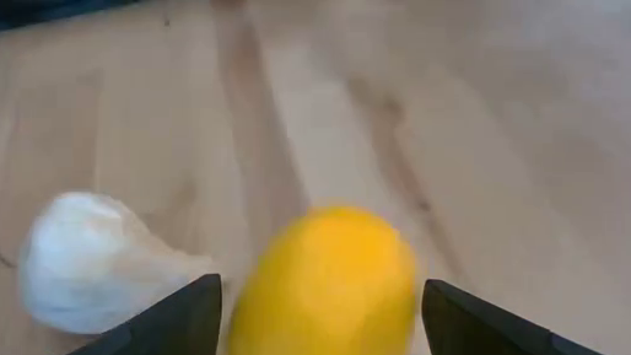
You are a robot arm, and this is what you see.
### With a left-right mirroring error, which side of the gripper would the garlic bulb near (91, 265) show up on in the camera image, left or right?
Right

### Were the yellow lemon near (323, 321) swapped with the garlic bulb near (91, 265), would the yellow lemon near (323, 321) move toward the right side of the frame?
No

